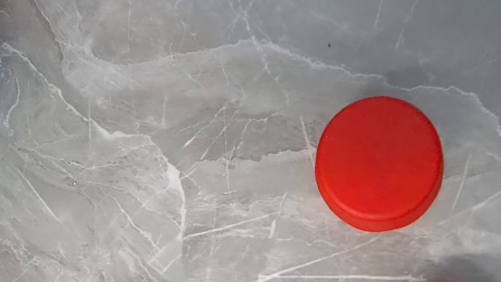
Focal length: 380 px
For the red lids, the width is 6.6 centimeters.
Along the camera's viewing axis, the red lids is 20.7 centimeters out.
